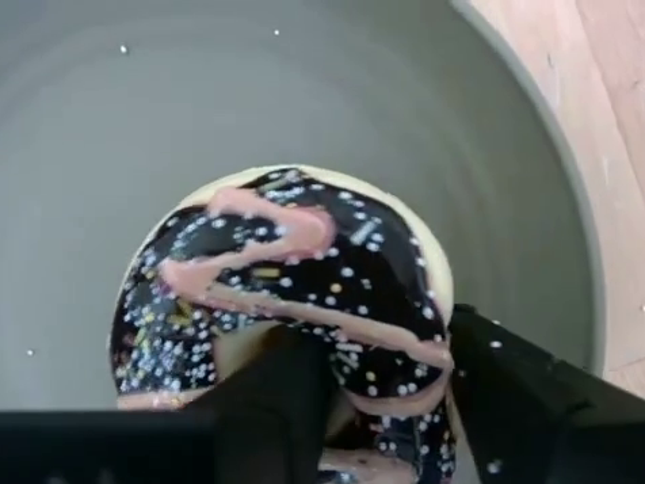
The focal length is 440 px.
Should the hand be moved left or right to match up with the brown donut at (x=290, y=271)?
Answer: left
